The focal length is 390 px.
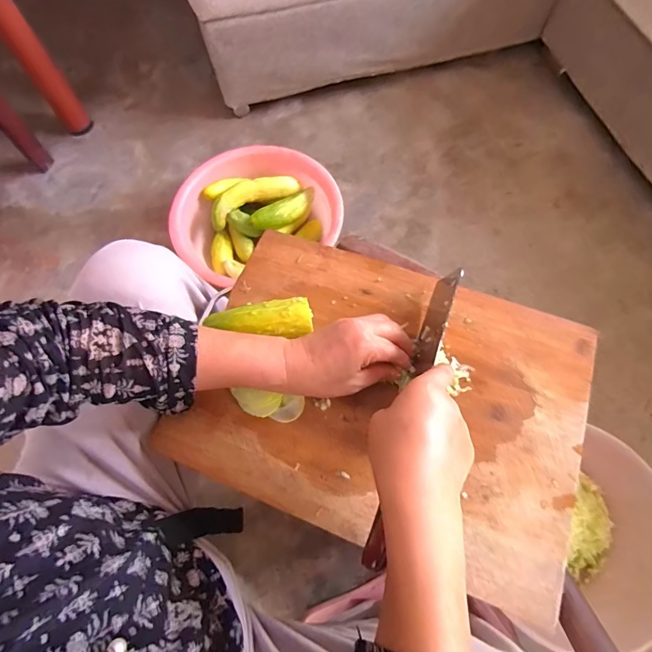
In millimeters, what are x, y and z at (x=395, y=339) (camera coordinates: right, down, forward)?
(67, 13, 375)

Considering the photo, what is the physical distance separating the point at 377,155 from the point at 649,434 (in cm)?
87.2

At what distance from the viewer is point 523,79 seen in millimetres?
1136

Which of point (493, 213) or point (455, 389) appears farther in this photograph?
point (493, 213)

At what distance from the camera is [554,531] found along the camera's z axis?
349mm

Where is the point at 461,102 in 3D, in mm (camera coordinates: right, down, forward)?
(384, -634, 1110)

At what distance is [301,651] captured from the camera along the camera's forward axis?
0.33 metres

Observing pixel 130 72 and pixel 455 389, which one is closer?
pixel 455 389

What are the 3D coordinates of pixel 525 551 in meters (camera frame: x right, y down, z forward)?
(0.176, 0.198, 0.344)

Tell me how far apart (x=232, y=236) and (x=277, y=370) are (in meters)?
0.63

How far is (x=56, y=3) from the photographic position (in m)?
1.15

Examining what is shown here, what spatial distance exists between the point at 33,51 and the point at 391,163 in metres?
0.87

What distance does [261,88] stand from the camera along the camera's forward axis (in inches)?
40.78

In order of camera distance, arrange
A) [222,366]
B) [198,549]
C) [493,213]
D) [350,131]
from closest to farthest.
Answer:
[222,366] < [198,549] < [493,213] < [350,131]

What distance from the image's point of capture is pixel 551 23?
1083mm

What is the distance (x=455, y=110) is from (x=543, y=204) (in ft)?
1.23

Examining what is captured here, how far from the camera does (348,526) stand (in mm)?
355

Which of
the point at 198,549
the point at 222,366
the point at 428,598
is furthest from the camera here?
the point at 198,549

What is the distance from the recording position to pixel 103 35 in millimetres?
1108

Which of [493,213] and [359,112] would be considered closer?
[493,213]

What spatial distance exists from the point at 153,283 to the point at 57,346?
121 millimetres

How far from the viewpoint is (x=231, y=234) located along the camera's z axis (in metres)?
0.90

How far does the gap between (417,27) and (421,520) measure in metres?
1.20
